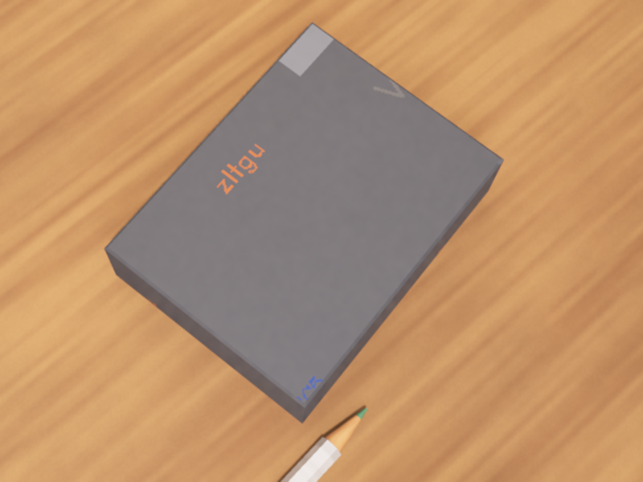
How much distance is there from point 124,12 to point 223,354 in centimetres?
11.9

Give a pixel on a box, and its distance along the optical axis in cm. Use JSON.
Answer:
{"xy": [304, 219], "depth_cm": 30.0}

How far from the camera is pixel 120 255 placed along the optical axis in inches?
11.59

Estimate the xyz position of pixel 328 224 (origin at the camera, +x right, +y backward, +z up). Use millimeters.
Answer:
(2, -300, 5)

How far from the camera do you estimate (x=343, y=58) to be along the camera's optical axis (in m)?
0.317

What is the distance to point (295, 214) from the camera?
300mm

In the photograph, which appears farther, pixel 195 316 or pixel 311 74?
pixel 311 74

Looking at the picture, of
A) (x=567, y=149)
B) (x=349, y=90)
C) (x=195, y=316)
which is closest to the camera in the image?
(x=195, y=316)

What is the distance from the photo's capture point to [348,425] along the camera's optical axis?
0.302 m

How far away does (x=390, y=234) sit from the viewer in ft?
0.983

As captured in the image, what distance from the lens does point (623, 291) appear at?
0.324 m

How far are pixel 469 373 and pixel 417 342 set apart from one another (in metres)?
0.017

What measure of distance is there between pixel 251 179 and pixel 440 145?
5.4 cm

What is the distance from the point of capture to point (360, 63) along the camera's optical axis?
316mm

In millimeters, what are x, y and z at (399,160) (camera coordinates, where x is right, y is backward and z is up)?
(22, -307, 23)

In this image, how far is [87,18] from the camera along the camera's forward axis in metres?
0.346

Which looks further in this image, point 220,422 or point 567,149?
point 567,149
